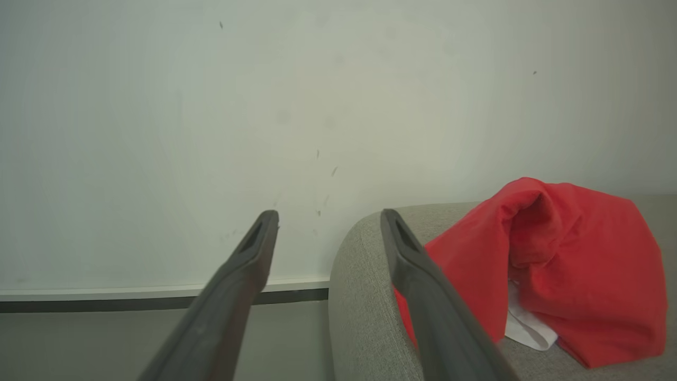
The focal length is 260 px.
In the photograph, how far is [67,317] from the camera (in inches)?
21.54

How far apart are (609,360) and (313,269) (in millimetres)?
503

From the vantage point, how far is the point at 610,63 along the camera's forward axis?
450 millimetres

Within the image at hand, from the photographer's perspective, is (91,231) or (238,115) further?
(91,231)

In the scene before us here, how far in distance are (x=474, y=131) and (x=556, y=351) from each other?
421 mm

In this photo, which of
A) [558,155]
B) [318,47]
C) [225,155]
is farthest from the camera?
[558,155]

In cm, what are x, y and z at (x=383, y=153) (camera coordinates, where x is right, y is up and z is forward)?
(8.4, 11.4, 49.3)

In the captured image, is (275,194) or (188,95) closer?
(188,95)

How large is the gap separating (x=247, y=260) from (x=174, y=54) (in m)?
0.46

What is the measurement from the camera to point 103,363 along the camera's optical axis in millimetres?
474

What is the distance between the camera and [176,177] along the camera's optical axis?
0.46m

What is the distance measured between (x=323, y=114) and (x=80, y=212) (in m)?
0.51

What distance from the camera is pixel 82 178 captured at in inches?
17.35

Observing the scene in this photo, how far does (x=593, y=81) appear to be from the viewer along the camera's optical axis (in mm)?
465

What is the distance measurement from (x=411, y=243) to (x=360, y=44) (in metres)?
0.42

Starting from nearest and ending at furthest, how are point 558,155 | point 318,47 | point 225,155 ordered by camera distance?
point 318,47
point 225,155
point 558,155

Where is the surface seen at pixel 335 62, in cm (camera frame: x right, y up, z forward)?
(-0.8, 24.6, 41.2)

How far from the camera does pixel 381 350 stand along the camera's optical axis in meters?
0.23

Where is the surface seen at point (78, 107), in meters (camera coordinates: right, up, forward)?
(-0.433, 0.173, 0.391)

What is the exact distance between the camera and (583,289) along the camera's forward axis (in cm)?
16.9

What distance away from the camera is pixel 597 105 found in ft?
1.60

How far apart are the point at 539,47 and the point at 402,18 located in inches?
10.12
